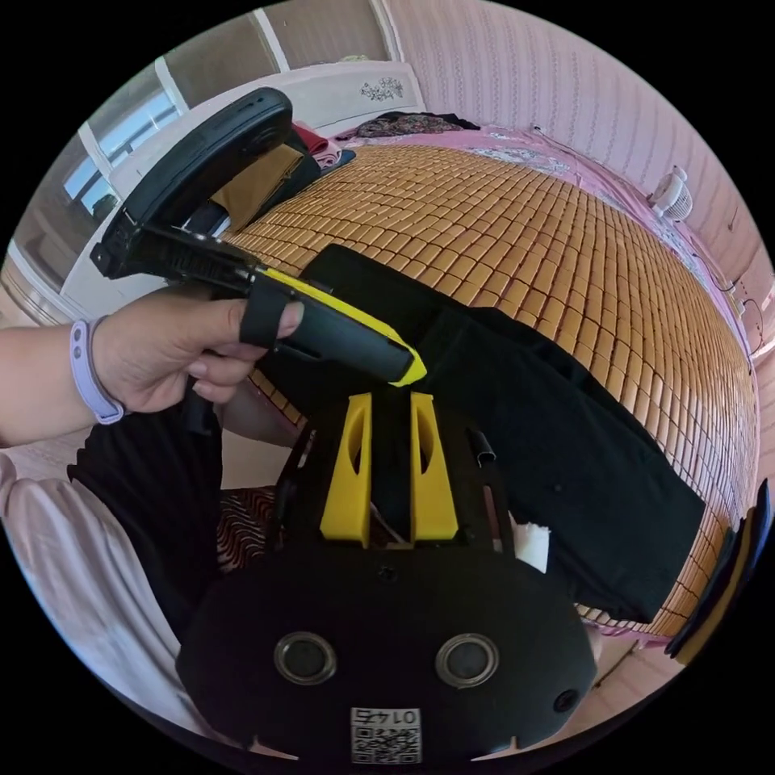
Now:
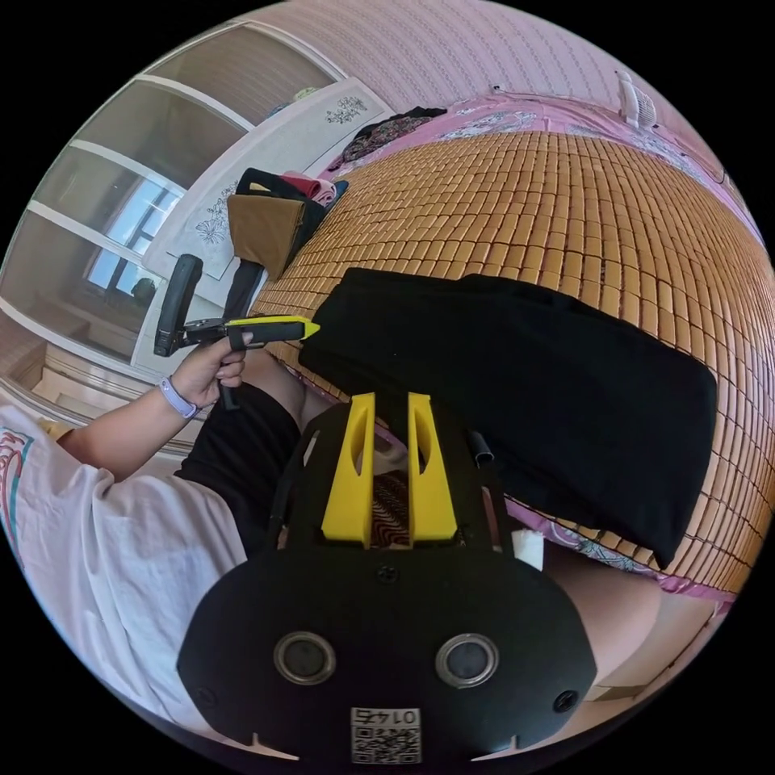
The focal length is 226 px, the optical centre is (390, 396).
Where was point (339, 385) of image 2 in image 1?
[288, 393]
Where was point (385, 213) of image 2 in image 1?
[390, 198]
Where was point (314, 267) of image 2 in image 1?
[286, 230]
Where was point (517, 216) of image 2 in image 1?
[539, 259]
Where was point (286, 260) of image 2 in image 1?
[255, 212]
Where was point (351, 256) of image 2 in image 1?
[337, 231]
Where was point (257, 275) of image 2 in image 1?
[218, 220]
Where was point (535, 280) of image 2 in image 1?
[552, 337]
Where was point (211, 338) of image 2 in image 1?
moved
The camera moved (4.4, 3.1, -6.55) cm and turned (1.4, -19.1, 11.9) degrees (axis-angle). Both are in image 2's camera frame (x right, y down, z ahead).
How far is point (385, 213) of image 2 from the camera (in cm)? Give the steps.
Match in image 1: (390, 198)
Lens distortion: too large to triangulate
Depth ~ 38.9 cm
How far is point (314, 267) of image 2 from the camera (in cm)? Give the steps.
Match in image 1: (286, 230)
Lens distortion: too large to triangulate
Depth ~ 46.7 cm
